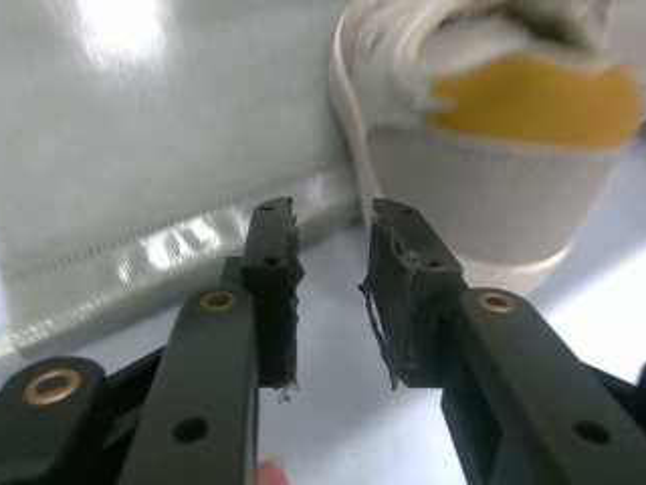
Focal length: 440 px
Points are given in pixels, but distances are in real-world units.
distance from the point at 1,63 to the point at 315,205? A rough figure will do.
14 centimetres

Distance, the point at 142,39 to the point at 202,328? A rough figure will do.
17 centimetres

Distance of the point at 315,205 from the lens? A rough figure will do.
17 centimetres

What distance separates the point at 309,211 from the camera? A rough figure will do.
16 centimetres

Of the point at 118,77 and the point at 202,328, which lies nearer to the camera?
the point at 202,328

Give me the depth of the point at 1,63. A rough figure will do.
17 centimetres

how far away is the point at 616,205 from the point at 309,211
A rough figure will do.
14 centimetres

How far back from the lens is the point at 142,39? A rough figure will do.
19 centimetres

